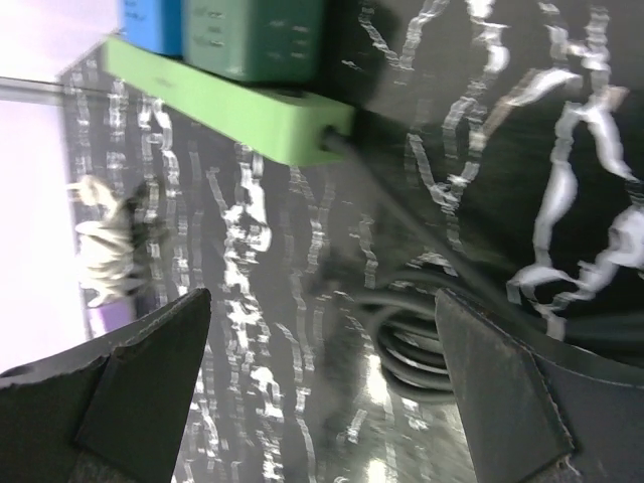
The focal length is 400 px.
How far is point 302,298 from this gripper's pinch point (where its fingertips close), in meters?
0.116

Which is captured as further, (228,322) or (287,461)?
(228,322)

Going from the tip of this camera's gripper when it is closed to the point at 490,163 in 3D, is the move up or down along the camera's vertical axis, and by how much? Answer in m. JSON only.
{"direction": "up", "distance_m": 0.054}

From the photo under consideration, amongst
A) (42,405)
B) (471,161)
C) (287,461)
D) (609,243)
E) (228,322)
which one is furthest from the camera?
(228,322)

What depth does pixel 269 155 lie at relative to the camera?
19.3 centimetres

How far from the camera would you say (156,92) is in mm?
266

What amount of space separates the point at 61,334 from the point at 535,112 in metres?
0.824

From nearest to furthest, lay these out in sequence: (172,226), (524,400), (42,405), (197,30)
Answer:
(42,405) < (524,400) < (197,30) < (172,226)

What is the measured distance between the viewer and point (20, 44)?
475mm

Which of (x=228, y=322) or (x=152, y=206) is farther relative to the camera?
(x=152, y=206)

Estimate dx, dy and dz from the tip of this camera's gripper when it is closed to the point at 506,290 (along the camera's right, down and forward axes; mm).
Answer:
(79, 0, 18)

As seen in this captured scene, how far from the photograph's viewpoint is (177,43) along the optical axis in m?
0.241

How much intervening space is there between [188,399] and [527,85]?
168mm

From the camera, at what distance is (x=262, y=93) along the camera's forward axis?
0.193m

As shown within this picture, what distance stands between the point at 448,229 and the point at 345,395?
0.417ft

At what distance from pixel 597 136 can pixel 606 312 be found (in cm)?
6.4

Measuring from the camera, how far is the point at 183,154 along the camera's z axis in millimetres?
355

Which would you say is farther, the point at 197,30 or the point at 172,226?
the point at 172,226

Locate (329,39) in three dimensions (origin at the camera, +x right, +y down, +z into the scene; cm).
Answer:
(0.2, -11.5, 21.8)

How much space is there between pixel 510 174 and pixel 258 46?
0.130 metres

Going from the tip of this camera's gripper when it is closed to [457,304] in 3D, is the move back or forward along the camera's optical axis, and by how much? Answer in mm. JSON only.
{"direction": "back", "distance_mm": 24}

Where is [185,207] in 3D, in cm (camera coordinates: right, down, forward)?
(-13.0, -3.5, 36.4)

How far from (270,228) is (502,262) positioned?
0.161 m

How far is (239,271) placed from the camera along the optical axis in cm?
31.3

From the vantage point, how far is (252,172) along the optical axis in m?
0.285

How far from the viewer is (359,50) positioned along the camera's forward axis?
0.205m

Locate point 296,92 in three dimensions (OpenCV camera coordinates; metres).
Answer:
(-0.016, -0.083, 0.211)
